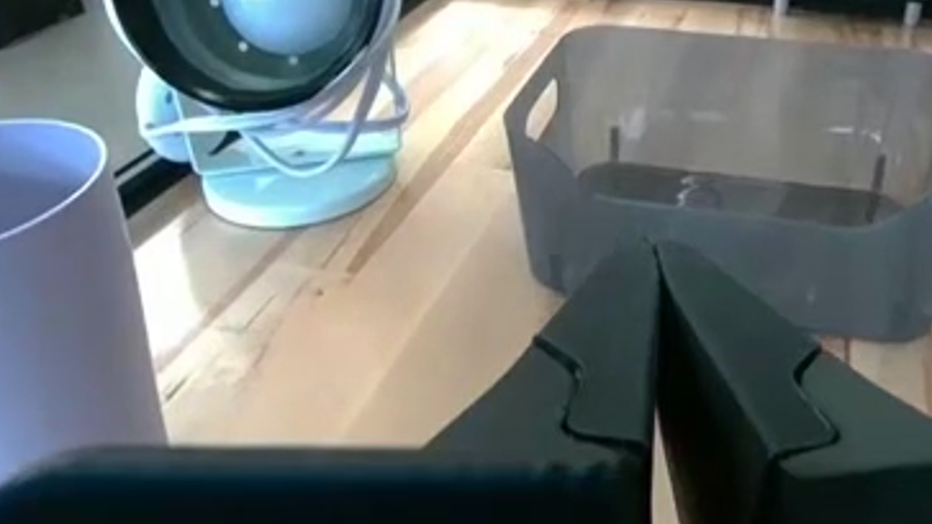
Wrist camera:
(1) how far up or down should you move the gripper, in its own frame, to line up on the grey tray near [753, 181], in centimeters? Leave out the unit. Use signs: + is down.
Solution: 12.1
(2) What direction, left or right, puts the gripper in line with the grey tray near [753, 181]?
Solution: right
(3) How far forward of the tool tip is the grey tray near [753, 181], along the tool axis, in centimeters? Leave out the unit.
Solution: 33.4
